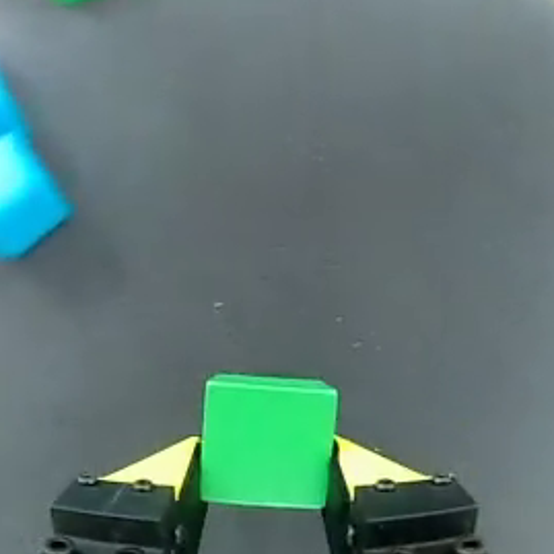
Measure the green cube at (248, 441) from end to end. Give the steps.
True size ≈ 3.2 cm
Edges: (200, 438), (334, 447)
Size in the image = sqrt((334 - 200)^2 + (447 - 438)^2) = 134 px
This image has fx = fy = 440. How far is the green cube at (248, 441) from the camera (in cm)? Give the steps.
Distance from the camera = focal length * true size / size in the image = 440 * 3.2 / 134 = 10.5 cm
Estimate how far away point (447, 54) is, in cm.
18.3
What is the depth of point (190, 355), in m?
0.148
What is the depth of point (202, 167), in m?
0.164
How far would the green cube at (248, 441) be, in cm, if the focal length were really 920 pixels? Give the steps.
Distance from the camera = focal length * true size / size in the image = 920 * 3.2 / 134 = 22.0 cm
